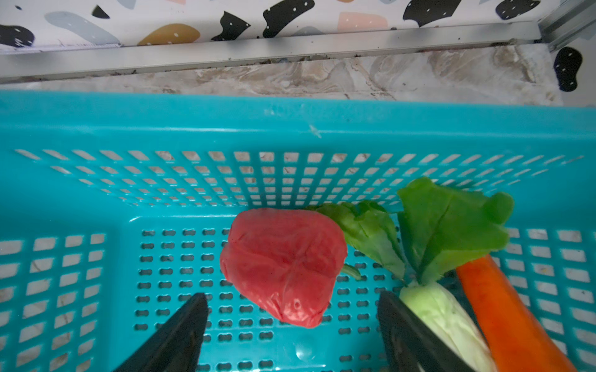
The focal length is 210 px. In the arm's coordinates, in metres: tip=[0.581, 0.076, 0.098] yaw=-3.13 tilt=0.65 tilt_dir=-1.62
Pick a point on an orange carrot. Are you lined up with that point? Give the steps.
Orange carrot: at (524, 350)
Going straight down, the gripper lands at: (289, 289)
Gap right in the picture ≈ 0.137 m
Gap up in the picture ≈ -0.035 m
Picture right, in the arm's axes = (cos(yaw), sin(yaw)) = (cos(-3.13), sin(-3.13)) = (-1.000, -0.012)
Picture up, in the arm's axes = (-sin(yaw), cos(yaw)) = (0.012, -1.000)
Move = gap right * picture right + gap up * picture up = 0.137 * (-1.000, -0.012) + (-0.035) * (0.012, -1.000) = (-0.137, 0.033) m
Goal = tip + move = (0.581, 0.076) + (-0.137, 0.033) = (0.444, 0.109) m
Length of the move = sqrt((-0.137)^2 + 0.033^2) = 0.141 m
Lined up (within 0.02 m)? 0.141 >= 0.02, so no
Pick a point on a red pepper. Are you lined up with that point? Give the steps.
Red pepper: at (284, 253)
Going straight down, the gripper lands at: (289, 289)
Gap right in the picture ≈ -0.004 m
Gap up in the picture ≈ 0.018 m
Picture right, in the arm's axes = (cos(yaw), sin(yaw)) = (cos(-3.13), sin(-3.13)) = (-1.000, -0.012)
Picture up, in the arm's axes = (-sin(yaw), cos(yaw)) = (0.012, -1.000)
Move = gap right * picture right + gap up * picture up = -0.004 * (-1.000, -0.012) + 0.018 * (0.012, -1.000) = (0.004, -0.018) m
Goal = tip + move = (0.581, 0.076) + (0.004, -0.018) = (0.585, 0.058) m
Length of the move = sqrt(0.004^2 + (-0.018)^2) = 0.018 m
Lined up (within 0.02 m)? 0.018 < 0.02, so yes
